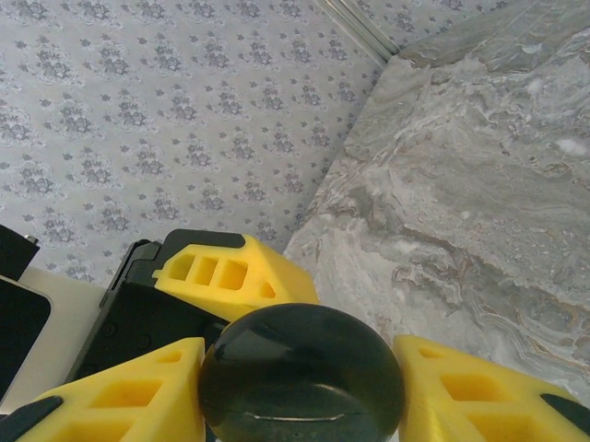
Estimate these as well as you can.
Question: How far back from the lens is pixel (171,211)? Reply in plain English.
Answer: From the viewpoint of this photo, pixel (171,211) is 0.665 meters away.

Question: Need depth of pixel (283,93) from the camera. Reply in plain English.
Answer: By my estimate, pixel (283,93) is 0.725 meters from the camera.

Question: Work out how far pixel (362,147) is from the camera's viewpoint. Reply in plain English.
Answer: Looking through the camera, pixel (362,147) is about 0.662 meters away.

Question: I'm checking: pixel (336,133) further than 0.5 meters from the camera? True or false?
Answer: True

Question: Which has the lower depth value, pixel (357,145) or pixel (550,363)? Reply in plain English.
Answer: Weighing pixel (357,145) against pixel (550,363) for camera distance, the nearer is pixel (550,363).

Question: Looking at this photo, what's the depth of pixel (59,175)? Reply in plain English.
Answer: The camera sees pixel (59,175) at a depth of 0.585 meters.

